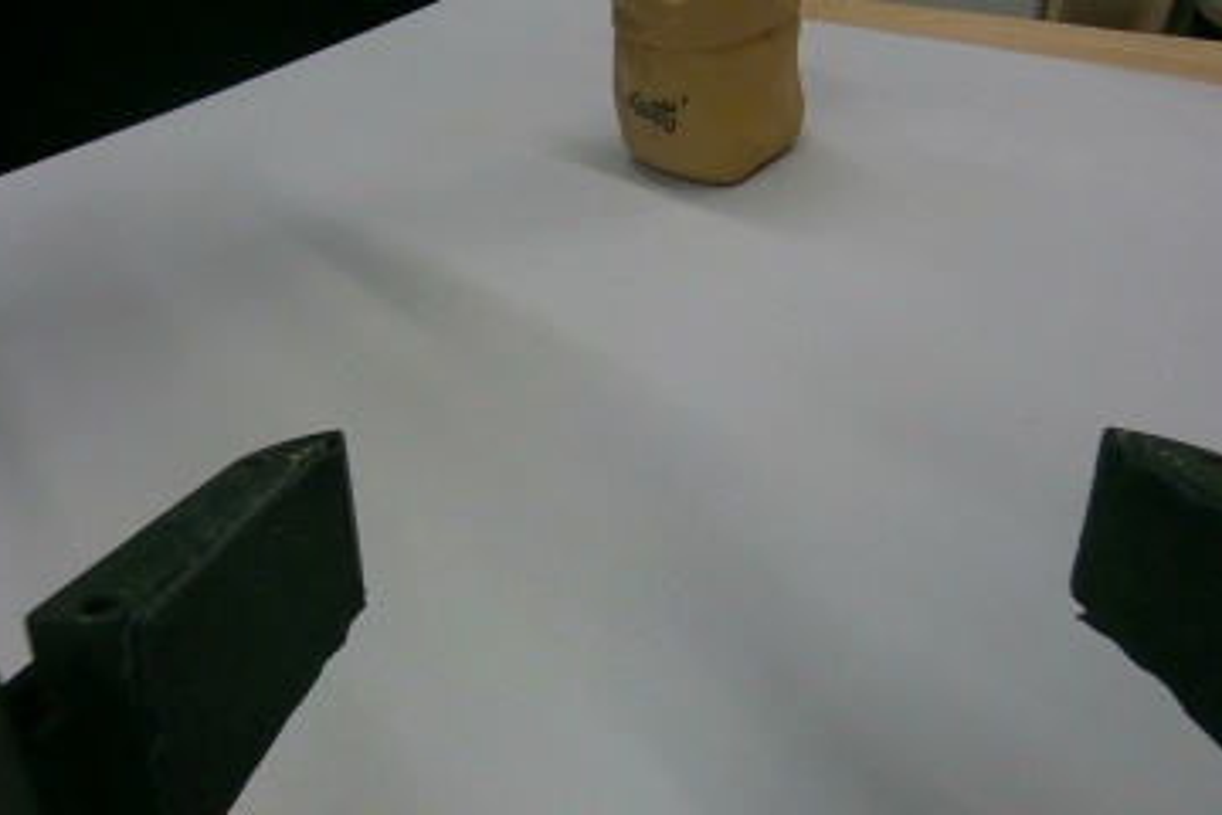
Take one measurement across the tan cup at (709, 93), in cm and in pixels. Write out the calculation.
Physical size ≈ 7.9 cm
Edges: (616, 93), (802, 93)
Size in the image = 802 - 616 = 186 px
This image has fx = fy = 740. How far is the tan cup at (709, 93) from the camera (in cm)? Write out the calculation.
Distance = focal length * physical size / size in the image = 740 * 7.9 / 186 = 31.4 cm
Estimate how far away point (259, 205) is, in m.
0.389
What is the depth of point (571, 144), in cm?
37.6
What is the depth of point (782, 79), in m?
0.300
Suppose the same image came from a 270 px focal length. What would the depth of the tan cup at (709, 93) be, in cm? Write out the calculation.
Distance = focal length * physical size / size in the image = 270 * 7.9 / 186 = 11.5 cm
